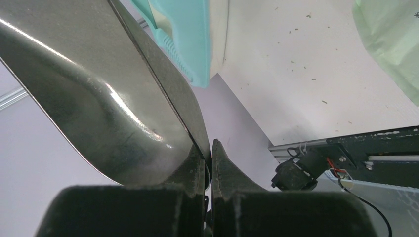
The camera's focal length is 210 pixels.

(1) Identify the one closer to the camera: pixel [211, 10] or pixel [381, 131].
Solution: Pixel [381, 131]
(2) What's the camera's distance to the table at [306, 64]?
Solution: 0.42 meters
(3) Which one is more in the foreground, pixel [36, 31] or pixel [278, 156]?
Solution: Pixel [36, 31]
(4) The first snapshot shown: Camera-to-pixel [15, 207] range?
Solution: 0.72 meters
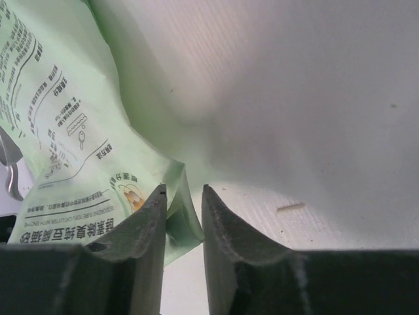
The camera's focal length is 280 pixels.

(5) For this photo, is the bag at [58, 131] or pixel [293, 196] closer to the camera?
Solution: Pixel [293, 196]
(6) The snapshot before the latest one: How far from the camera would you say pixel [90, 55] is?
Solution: 0.13 meters
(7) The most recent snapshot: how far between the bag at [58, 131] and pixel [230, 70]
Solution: 0.13 meters
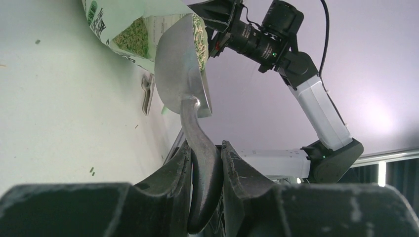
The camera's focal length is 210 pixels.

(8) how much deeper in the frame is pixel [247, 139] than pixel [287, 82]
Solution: 0.38 meters
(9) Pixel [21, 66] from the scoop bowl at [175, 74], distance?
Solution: 0.16 meters
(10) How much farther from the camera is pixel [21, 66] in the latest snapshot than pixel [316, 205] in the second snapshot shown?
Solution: 0.08 meters
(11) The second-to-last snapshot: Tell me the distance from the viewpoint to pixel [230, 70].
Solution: 0.12 meters
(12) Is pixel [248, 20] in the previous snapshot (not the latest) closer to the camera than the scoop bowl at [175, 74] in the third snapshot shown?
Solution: Yes
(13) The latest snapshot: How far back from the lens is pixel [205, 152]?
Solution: 0.12 meters
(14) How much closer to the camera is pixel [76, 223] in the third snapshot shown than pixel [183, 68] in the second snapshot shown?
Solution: 0.11 meters
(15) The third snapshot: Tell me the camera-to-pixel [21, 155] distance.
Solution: 0.19 meters
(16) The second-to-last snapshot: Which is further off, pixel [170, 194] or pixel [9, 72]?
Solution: Pixel [9, 72]
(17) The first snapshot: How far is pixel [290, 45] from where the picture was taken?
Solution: 0.43 meters
